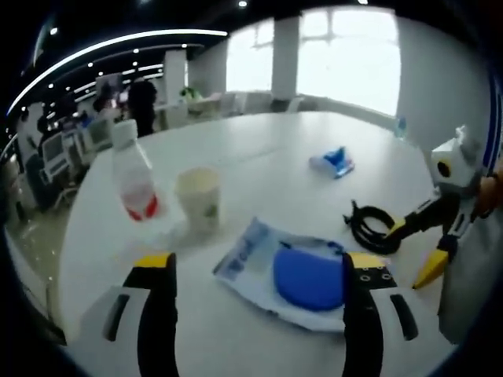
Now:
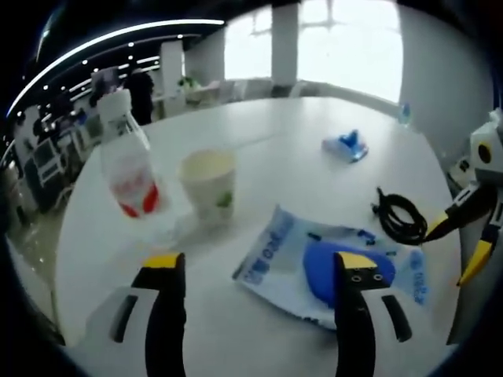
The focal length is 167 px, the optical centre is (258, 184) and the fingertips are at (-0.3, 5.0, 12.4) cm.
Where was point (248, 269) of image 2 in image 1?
[225, 268]
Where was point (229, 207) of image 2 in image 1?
[215, 218]
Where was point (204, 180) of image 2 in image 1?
[195, 194]
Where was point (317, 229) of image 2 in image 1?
[289, 239]
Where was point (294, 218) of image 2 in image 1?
[269, 229]
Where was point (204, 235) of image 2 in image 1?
[195, 239]
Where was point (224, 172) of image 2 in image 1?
[210, 188]
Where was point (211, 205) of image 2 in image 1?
[200, 215]
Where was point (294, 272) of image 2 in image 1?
[264, 273]
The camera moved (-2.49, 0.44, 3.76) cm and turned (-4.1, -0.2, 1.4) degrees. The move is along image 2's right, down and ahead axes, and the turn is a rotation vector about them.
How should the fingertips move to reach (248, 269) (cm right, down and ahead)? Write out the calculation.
In image 1: (225, 268)
Lens distortion: too large to triangulate
Depth ≈ 14.1 cm
Right of the camera ≈ -0.9 cm
Down from the camera ≈ 8.0 cm
From the fingertips = (right, down, depth) - fingertips = (-0.9, 8.0, 14.1) - (-0.3, 5.0, 12.4) = (-0.6, 3.0, 1.7) cm
Would closing now pinch that exact spot? no
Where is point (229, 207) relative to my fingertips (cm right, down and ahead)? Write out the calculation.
In image 1: (215, 218)
Lens distortion: too large to triangulate
Depth ≈ 19.2 cm
Right of the camera ≈ -3.3 cm
Down from the camera ≈ 2.8 cm
From the fingertips = (right, down, depth) - fingertips = (-3.3, 2.8, 19.2) - (-0.3, 5.0, 12.4) = (-3.0, -2.2, 6.8) cm
Would closing now pinch that exact spot? no
